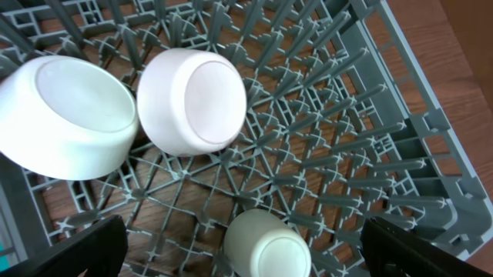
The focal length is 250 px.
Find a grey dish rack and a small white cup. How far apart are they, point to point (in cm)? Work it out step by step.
Grey dish rack: pixel (329, 162), depth ≈ 29.1 cm
Small white cup: pixel (190, 91), depth ≈ 22.5 cm
Difference across the image ≈ 16.3 cm
Depth difference = 29.1 − 22.5 = 6.6 cm
Straight-line distance = √(difference across the image² + depth difference²) = √(16.3² + 6.6²) = 17.6 cm
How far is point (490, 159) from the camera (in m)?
0.445
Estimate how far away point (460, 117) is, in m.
0.445
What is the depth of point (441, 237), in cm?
31.6
